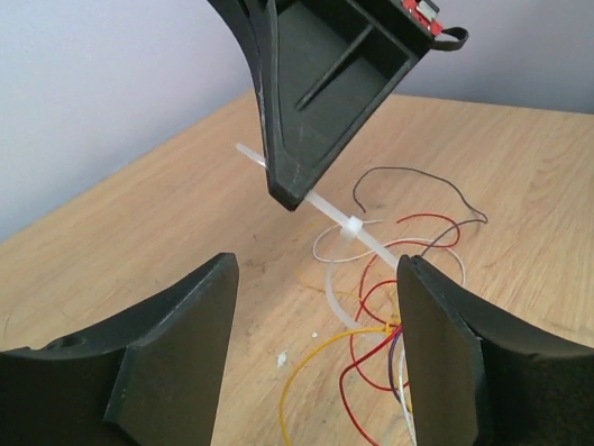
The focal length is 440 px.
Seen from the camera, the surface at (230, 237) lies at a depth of 52.2 cm.
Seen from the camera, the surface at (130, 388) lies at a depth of 6.8 cm.
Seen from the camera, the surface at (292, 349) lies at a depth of 38.0 cm.
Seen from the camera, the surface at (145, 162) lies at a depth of 72.2 cm.
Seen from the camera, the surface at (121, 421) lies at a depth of 6.5 cm.
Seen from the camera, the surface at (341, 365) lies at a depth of 35.9 cm.
